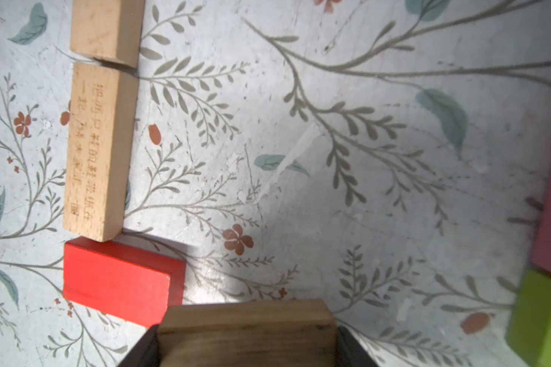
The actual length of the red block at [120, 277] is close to 2.5 inches.
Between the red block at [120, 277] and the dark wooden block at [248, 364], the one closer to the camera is the dark wooden block.
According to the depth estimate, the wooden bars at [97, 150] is 4.6 inches from the camera.
